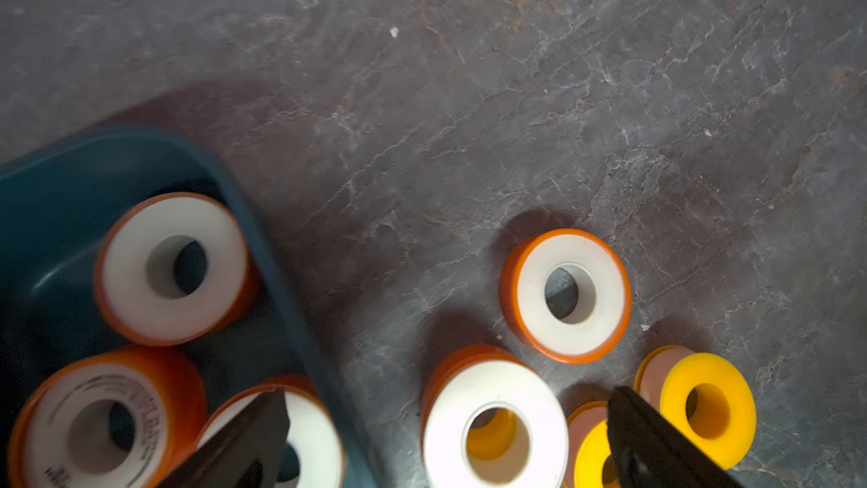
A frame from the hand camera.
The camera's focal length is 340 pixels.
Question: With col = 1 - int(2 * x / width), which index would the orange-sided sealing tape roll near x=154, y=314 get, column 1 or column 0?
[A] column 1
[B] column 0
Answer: [A]

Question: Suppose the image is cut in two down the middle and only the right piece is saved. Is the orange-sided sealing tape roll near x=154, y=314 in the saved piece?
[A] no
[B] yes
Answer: [A]

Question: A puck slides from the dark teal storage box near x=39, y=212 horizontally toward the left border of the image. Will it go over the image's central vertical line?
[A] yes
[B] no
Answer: [B]

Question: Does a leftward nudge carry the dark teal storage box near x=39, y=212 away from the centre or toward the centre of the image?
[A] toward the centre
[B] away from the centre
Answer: [B]

